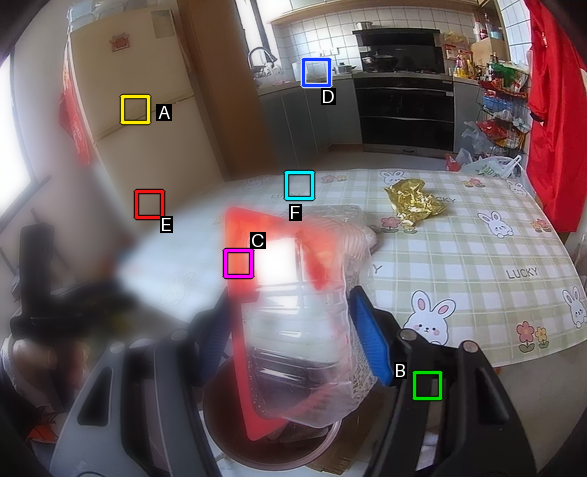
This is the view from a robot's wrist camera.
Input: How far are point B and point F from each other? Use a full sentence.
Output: The real-world distance between point B and point F is approximately 66.0 cm.
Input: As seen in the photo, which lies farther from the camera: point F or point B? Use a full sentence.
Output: Given point F and point B, the farther one from the lens is point F.
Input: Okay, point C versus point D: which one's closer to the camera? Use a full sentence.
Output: Of point C and point D, the lower depth value goes to point C.
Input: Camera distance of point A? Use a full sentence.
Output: From the viewpoint of this photo, point A is 57.1 cm away.
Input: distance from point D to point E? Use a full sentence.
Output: The vector from point D to point E has a length of 248.1 cm.
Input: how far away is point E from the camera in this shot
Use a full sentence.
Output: Judging by eye, point E is 72.5 cm from the camera.
